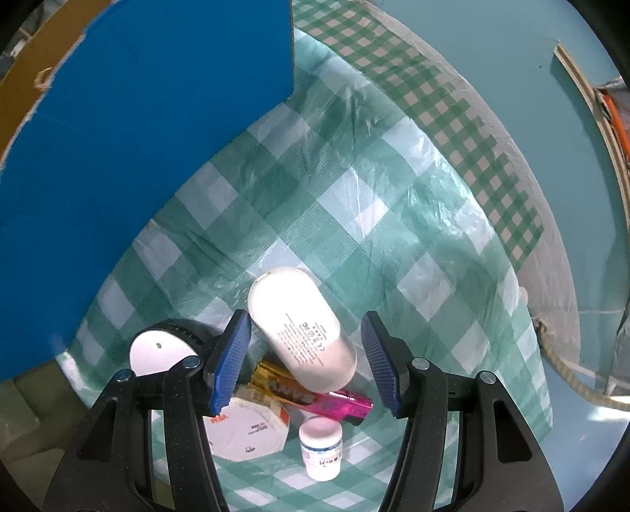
Input: Estimate how far from the lens point [459, 225] is. (Unit: centimetres)
Output: Approximately 13.6 cm
Input: Estimate how far from the lens point [174, 264] is. (Unit: centimetres)
Output: Approximately 13.6 cm
Input: Estimate how far from the lens point [270, 83] is. (Unit: centimetres)
Output: Approximately 10.7 cm
Input: Estimate how far from the lens point [469, 219] is. (Unit: centimetres)
Output: Approximately 13.5 cm
Input: Estimate how far from the lens point [439, 333] is. (Unit: centimetres)
Output: Approximately 13.9 cm
Input: Estimate how far from the lens point [146, 160] is. (Unit: centimetres)
Output: Approximately 8.8 cm
Input: How far would I have to move to get from point [459, 225] to point [469, 219] in a straight line? (Unit: centimetres)
Output: Approximately 1.0 cm
